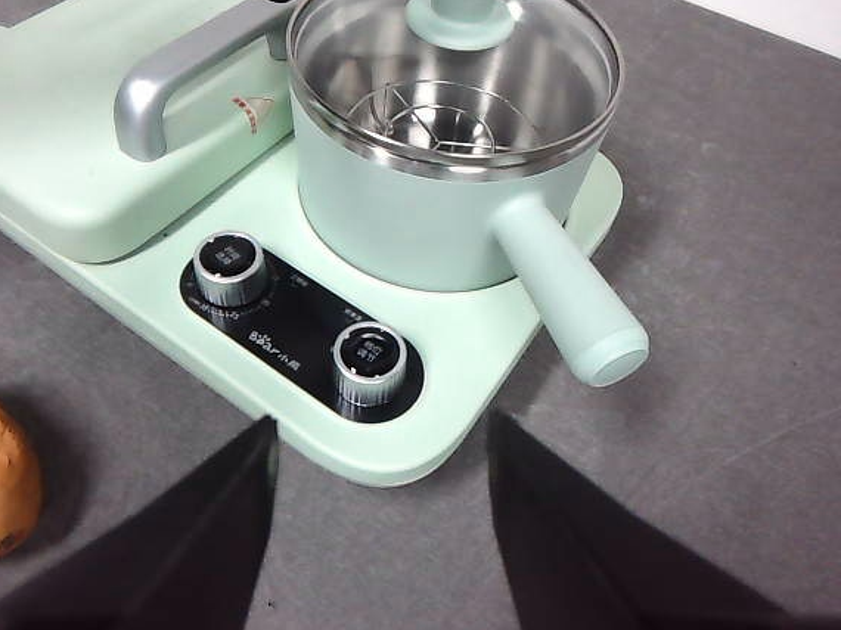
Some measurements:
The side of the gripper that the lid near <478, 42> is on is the right.
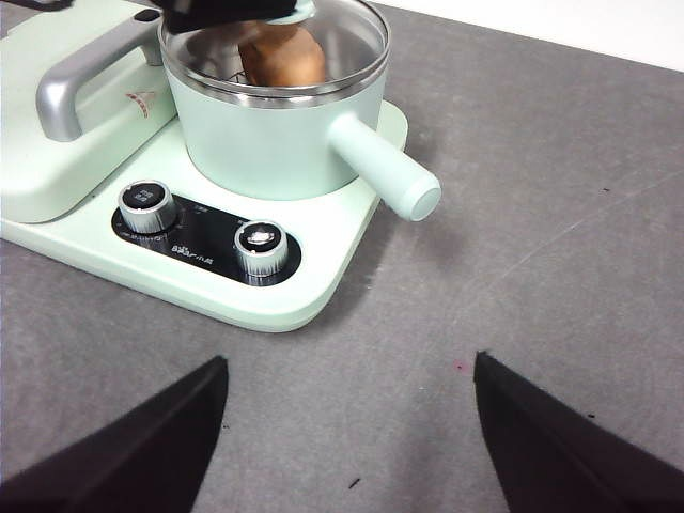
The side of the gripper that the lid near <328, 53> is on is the left.
